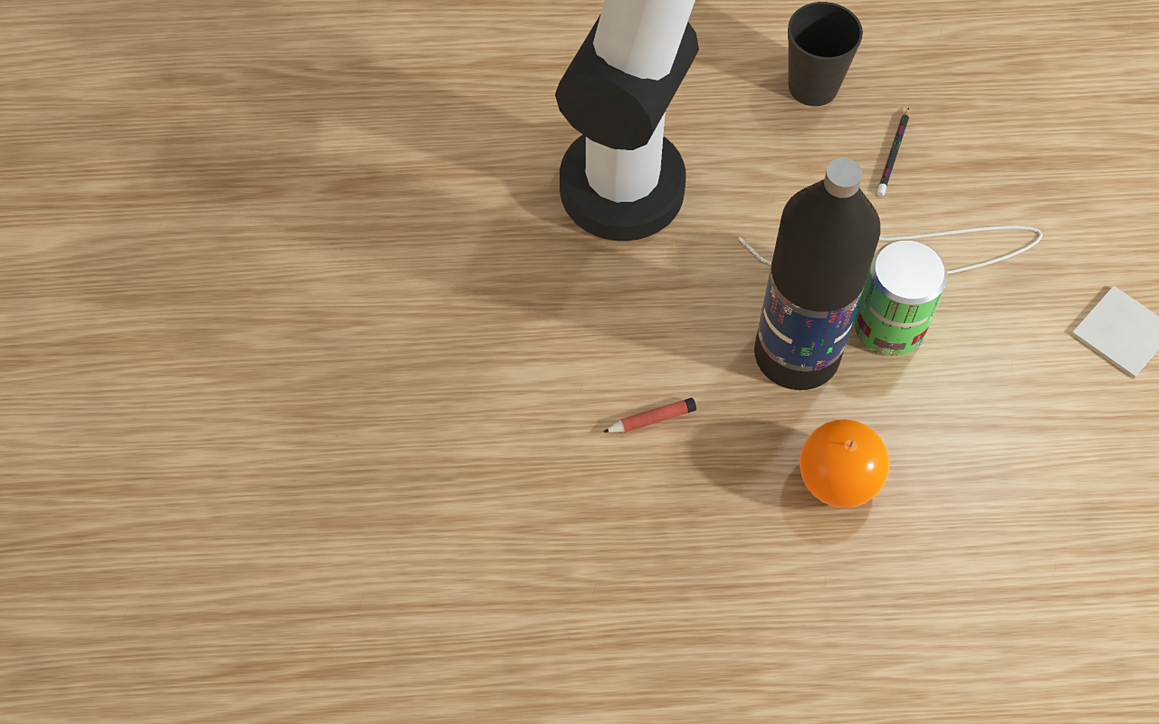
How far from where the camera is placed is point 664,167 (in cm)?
164.0

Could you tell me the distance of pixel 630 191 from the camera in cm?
160.2

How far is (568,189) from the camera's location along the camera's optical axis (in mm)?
1626

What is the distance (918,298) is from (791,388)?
160 mm

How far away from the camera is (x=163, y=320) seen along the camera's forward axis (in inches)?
62.55

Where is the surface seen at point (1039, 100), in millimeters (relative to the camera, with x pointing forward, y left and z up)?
(1728, -512, 291)

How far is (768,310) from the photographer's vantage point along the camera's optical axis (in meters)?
1.475

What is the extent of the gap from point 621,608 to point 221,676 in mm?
371

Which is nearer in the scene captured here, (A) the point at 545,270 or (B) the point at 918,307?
(B) the point at 918,307

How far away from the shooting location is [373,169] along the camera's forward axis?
1680 mm

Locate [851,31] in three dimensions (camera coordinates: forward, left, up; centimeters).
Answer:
(167.5, -29.4, 35.7)

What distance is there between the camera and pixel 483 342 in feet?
5.176

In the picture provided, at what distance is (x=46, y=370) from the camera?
61.44 inches

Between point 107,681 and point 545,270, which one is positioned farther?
point 545,270

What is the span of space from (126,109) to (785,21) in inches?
29.52

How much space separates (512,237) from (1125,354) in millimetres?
639

